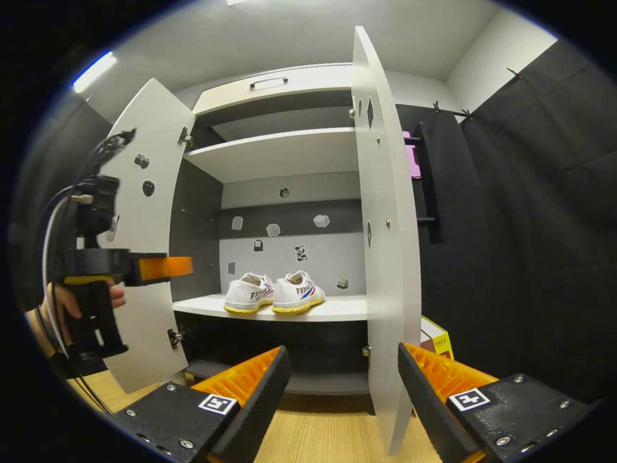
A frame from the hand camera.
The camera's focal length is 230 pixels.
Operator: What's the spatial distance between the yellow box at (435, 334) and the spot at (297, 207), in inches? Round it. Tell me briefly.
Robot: Approximately 23 in.
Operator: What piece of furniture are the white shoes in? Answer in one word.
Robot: Cabinet
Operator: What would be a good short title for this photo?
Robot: Open cabinet with footwear inside
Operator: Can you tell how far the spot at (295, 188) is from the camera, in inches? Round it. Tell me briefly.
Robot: Close to 30 in.
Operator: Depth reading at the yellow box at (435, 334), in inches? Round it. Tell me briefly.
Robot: About 15 in.
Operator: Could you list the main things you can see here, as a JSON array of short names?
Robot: ["cabinet", "cabinet doors", "shelves", "shoes", "stickers", "gripper jaws", "hand", "black curtain", "ceiling light"]
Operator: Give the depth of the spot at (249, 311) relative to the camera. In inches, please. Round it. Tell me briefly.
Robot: 17 in or so.
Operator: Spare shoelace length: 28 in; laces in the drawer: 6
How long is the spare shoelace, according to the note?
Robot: The spare shoelace is 28 in long.
